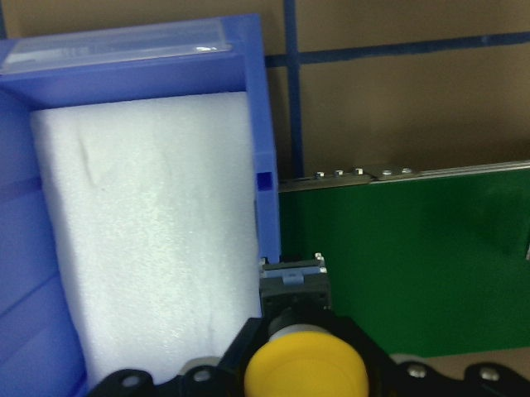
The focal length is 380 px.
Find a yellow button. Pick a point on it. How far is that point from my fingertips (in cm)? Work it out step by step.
Where the fingertips would meet: at (297, 337), depth ≈ 16.0 cm
Yellow button: at (308, 363), depth ≈ 11.2 cm
Forward = object depth - fingertip depth = 11.2 - 16.0 = -4.8 cm
Right of the fingertips ≈ 0.0 cm
Down from the fingertips ≈ -1.0 cm
Straight-line distance = √(forward² + right² + down²) = √((-4.8)² + 0.0² + (-1.0)²) = 4.9 cm
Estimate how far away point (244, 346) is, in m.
0.127
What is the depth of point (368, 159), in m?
0.348
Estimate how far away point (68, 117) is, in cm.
29.3
